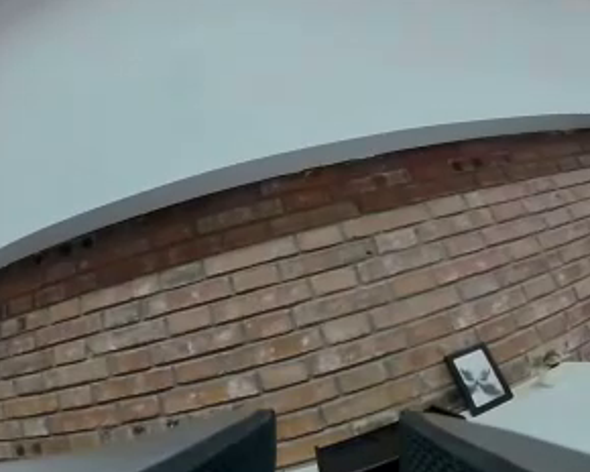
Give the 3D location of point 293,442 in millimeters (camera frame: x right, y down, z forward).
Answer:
(-13, 453, 590)

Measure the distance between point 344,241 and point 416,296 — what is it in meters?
0.22

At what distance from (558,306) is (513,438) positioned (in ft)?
2.93

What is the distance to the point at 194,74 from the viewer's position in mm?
802

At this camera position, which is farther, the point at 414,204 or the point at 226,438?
the point at 414,204

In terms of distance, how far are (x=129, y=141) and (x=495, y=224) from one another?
0.99 m

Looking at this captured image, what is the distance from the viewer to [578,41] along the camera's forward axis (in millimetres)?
859

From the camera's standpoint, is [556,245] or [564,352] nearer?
[564,352]

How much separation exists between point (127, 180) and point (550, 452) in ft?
2.66

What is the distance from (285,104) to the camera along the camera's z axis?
0.74 meters

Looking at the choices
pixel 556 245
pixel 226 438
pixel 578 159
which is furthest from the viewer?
pixel 578 159

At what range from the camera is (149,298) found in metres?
0.74

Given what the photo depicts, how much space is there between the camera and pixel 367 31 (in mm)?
839

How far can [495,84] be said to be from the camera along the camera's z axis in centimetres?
75.1

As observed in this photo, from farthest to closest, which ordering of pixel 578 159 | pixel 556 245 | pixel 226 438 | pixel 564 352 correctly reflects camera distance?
pixel 578 159 → pixel 556 245 → pixel 564 352 → pixel 226 438

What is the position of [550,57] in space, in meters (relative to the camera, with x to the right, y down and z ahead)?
(0.882, -0.673, 0.807)

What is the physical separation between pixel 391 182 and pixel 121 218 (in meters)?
0.71

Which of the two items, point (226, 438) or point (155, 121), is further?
point (155, 121)

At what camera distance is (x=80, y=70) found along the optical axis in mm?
867

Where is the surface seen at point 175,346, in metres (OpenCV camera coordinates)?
(-0.288, 0.257, 0.688)

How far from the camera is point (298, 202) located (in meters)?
0.80

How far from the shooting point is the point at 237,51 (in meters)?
0.82

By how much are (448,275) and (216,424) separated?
743 mm
